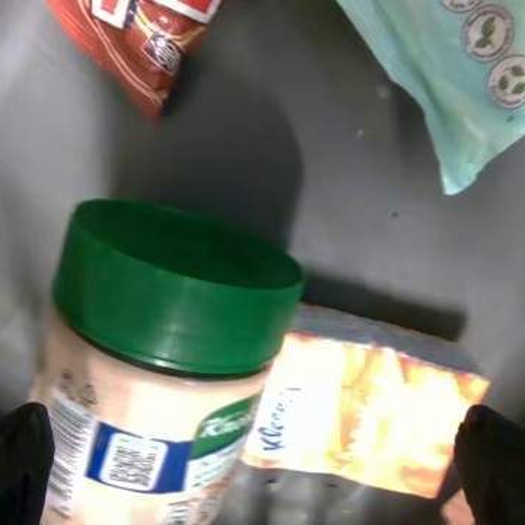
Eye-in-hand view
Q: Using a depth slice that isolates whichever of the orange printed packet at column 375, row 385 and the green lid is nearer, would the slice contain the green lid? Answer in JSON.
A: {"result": "yes"}
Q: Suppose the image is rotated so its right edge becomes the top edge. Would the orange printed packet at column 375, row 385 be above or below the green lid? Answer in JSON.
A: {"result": "above"}
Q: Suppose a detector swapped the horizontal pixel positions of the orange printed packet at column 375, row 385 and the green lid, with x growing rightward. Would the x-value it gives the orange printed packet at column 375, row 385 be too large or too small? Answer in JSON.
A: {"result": "too small"}
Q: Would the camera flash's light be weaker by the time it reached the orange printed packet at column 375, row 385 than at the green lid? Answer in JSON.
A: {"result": "yes"}
